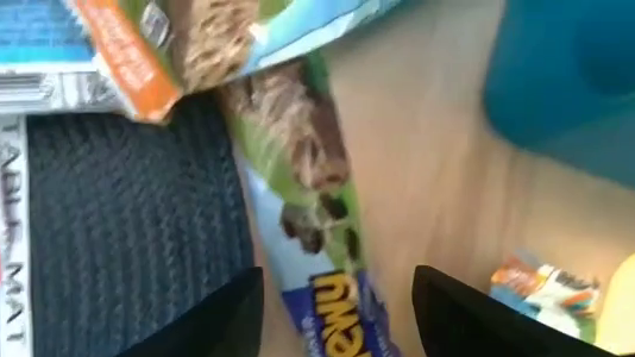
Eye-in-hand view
the white strip seen at (14, 337) L-R distance from jaws:
left: 0.089 meters
the white strip seen at (14, 337) up/down offset (gripper frame):
down: 0.012 meters
